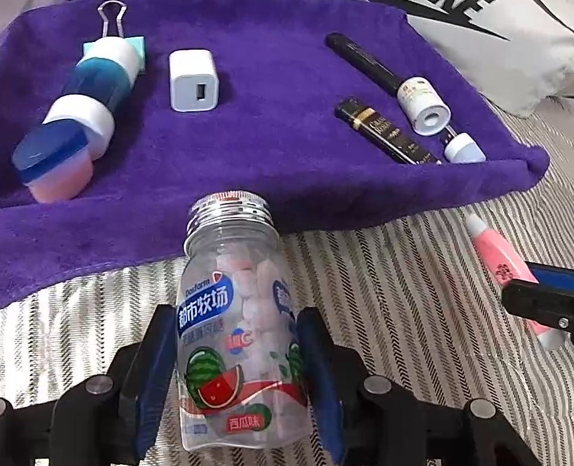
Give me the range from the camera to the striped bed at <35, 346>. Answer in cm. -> It's roughly 11.9 cm from the lens.
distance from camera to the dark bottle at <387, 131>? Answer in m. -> It's roughly 0.214 m from the lens.
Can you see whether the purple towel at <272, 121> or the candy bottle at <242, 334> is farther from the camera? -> The purple towel is farther.
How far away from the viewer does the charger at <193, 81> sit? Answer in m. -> Around 0.185 m.
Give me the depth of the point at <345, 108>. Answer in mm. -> Close to 218 mm.
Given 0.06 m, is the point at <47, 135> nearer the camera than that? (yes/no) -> no
